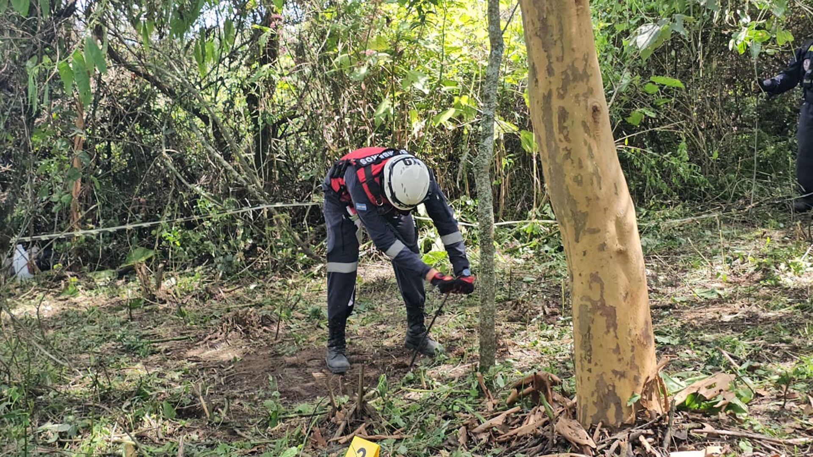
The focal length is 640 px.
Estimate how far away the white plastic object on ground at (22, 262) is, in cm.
650.4
